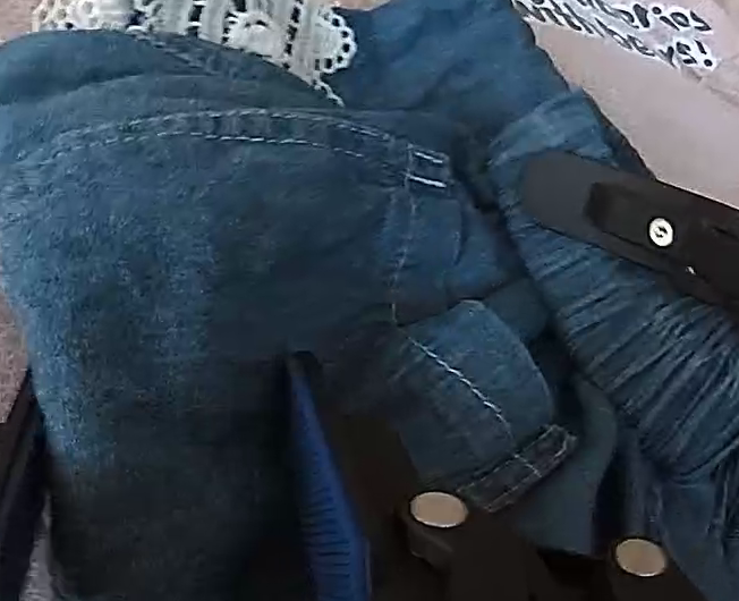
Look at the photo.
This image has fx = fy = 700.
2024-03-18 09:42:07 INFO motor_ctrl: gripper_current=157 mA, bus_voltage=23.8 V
Please identify which of the point at (223, 305) and the spot at pixel (526, 355) is nearest the camera. Tell me briefly. Should be the point at (223, 305).
Quick one: depth of the spot at pixel (184, 146)? Tell me briefly. 11.4 cm from the camera.
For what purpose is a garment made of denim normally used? It is normally worn on the body as clothing.
Need to know the nearer one: the spot at pixel (305, 227) or the spot at pixel (52, 299). Tell me briefly. The spot at pixel (52, 299).
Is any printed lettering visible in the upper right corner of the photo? Yes, lettering is visible.
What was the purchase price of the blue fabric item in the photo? The purchase price cannot be determined from the photo.
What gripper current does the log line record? The log line records a gripper current of 157 mA.
